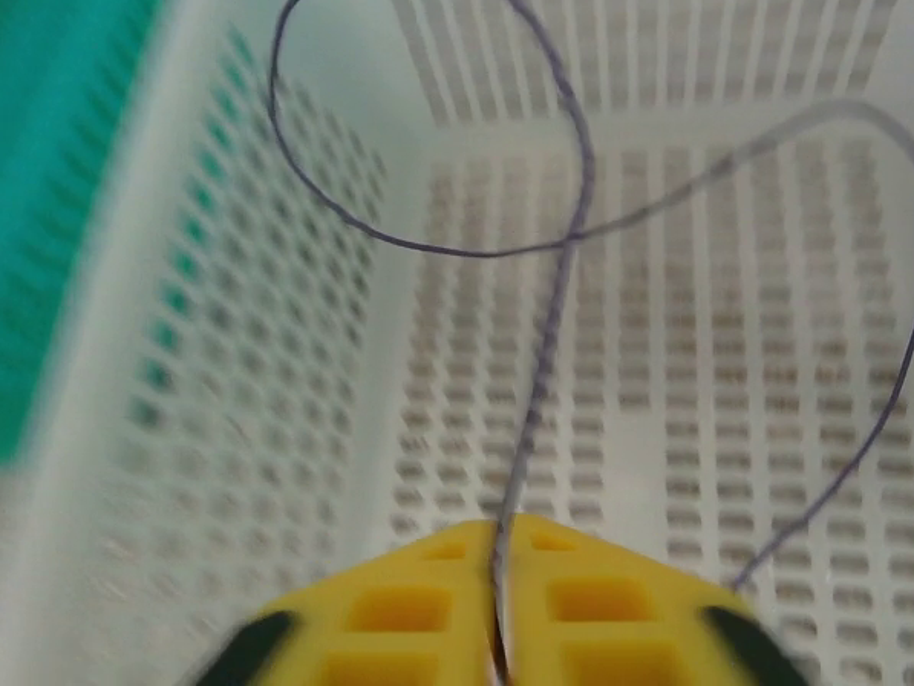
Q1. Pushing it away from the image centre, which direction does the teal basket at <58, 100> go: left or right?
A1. left

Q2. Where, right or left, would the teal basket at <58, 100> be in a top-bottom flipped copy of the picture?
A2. left

